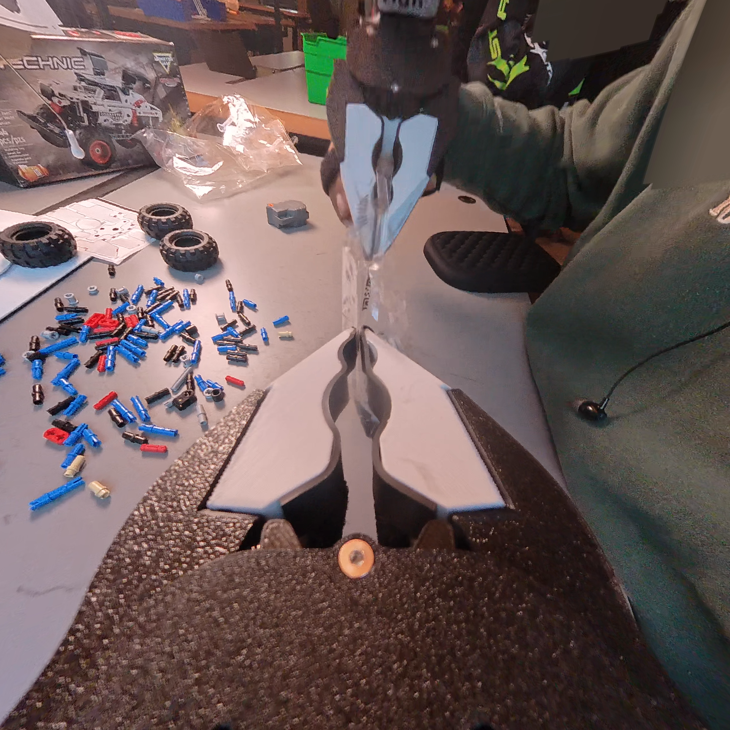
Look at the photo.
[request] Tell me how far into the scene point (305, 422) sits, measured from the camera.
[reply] 8.5 cm.
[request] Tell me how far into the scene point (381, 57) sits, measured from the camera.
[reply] 20.7 cm.
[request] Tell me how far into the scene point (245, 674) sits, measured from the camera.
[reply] 4.0 cm.
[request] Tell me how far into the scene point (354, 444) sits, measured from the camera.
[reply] 22.5 cm.
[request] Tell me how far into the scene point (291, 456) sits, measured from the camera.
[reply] 7.5 cm.
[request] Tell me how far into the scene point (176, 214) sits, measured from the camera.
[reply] 35.7 cm.
